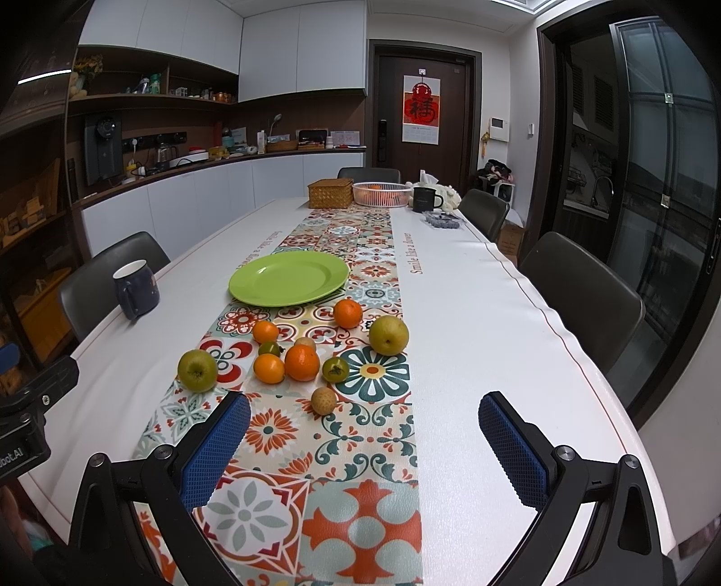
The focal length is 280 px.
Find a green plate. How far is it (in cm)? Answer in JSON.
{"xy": [294, 277], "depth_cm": 50.2}
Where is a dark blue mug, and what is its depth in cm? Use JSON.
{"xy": [136, 287], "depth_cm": 36.8}
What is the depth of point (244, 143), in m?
1.987
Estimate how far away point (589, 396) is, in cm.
26.3
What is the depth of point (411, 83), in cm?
182.2
